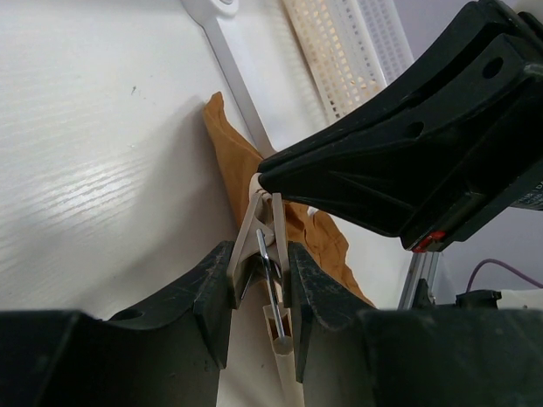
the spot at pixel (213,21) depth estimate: 33.1 cm
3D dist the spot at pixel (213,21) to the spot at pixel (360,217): 26.0 cm
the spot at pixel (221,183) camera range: 30.5 cm
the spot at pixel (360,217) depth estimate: 17.7 cm
